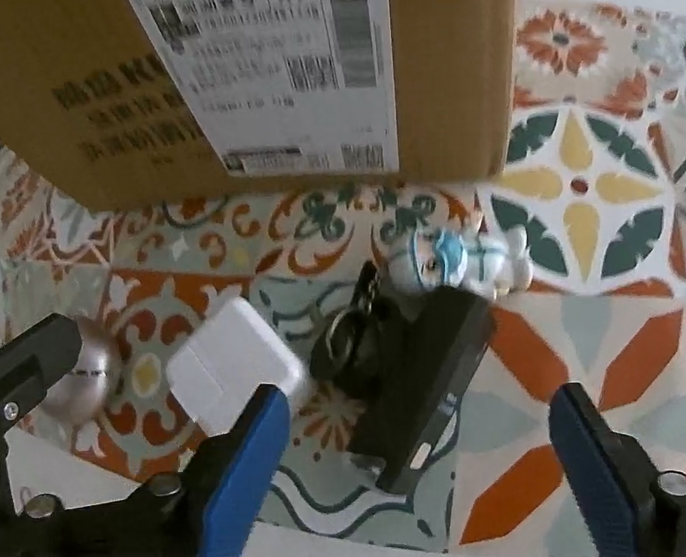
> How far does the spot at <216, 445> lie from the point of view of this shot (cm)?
9.2 centimetres.
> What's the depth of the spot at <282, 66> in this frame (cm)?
Close to 13.6 centimetres.
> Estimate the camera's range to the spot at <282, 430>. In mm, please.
Looks like 113 millimetres.
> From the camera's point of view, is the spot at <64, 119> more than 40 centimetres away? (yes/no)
No.
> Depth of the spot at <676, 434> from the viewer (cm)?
I'd estimate 13.3 centimetres.
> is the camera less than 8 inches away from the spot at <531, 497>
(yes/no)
Yes.
